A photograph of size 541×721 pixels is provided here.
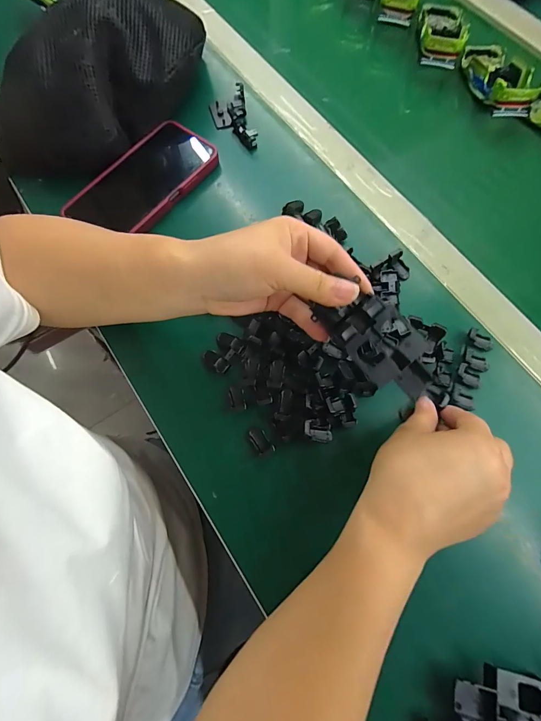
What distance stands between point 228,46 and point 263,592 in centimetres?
61.3

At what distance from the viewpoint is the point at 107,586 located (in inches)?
9.07

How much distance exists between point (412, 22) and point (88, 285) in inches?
21.04

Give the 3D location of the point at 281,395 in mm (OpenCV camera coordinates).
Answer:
(10, 30, 304)

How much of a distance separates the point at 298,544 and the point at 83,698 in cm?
15.2

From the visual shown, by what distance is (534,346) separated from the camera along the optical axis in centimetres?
31.2

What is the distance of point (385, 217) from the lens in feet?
1.175

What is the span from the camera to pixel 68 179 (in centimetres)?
38.2

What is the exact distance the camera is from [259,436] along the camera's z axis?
0.300 metres

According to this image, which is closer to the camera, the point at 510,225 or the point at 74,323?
the point at 74,323

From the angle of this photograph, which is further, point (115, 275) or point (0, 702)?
point (115, 275)

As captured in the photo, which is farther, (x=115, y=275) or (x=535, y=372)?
(x=535, y=372)

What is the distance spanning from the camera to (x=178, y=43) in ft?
1.157

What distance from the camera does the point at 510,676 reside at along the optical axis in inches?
9.12

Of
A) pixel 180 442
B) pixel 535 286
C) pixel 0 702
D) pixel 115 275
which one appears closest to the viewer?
pixel 0 702

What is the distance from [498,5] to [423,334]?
20.13 inches

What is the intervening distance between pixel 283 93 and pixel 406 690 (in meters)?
0.586

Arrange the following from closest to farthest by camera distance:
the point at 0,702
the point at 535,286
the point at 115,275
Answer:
the point at 0,702 → the point at 115,275 → the point at 535,286

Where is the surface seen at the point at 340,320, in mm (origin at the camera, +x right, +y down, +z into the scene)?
(50, -28, 241)

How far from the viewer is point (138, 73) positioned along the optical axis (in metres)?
0.345

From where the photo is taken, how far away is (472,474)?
0.682 feet

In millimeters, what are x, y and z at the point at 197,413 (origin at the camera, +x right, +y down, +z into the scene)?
(-62, 45, 300)

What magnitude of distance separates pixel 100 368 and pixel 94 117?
850 mm
